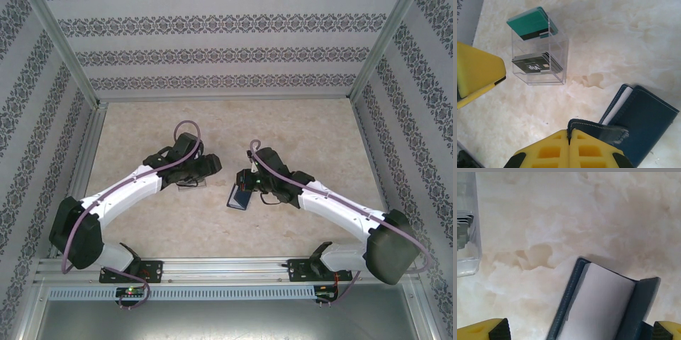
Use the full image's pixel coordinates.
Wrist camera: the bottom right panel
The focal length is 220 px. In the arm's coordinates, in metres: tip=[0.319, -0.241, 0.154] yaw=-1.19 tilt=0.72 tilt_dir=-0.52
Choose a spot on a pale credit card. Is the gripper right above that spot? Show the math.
Pale credit card: pixel (597, 312)
Where the gripper would land: (495, 280)
Error right in the picture ≈ 0.100 m
Error up in the picture ≈ -0.040 m
Picture right, in the arm's axes = (cos(yaw), sin(yaw)) = (cos(-1.19), sin(-1.19)) = (0.372, -0.928)
Picture up, in the arm's axes = (-sin(yaw), cos(yaw)) = (0.928, 0.372)
Move = error right × picture right + error up × picture up = 0.100 × (0.372, -0.928) + (-0.040) × (0.928, 0.372) = (0.000, -0.108) m
Target = tip + move = (0.319, -0.241) + (0.000, -0.108) = (0.319, -0.349) m
Length of the move = √(0.000² + (-0.108)²) = 0.108 m
Lined up (within 0.02 m)? 0.108 ≥ 0.02, so no
